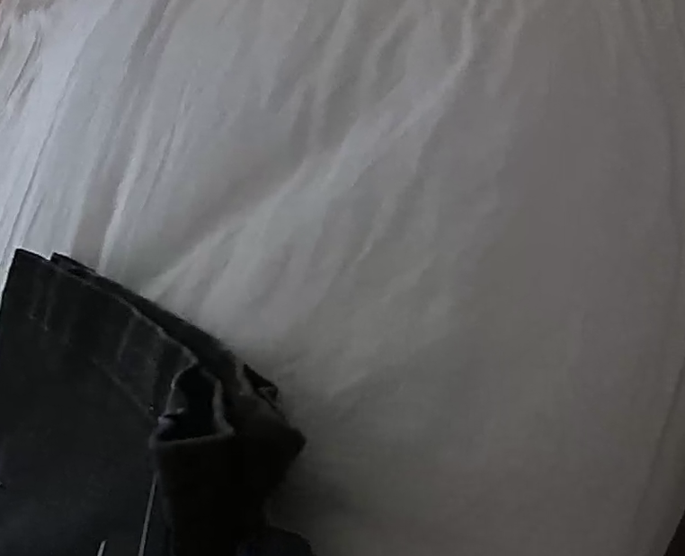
Of the spot at <149, 40> and the spot at <671, 261>, the lower depth value goes to the spot at <671, 261>.
The real-world distance between the spot at <149, 40> and the spot at <553, 223> is approximately 21.6 cm.
The distance separating the spot at <366, 146> and the spot at <27, 207> is roughly 22.4 cm.
The direct distance between the spot at <542, 75> and the spot at <538, 376> works out to 6.9 cm.
Measured from the camera, the spot at <366, 146> is 14.4 cm away.
In this photo, of the spot at <538, 376> and the spot at <542, 75>, the one closer to the camera is the spot at <538, 376>.
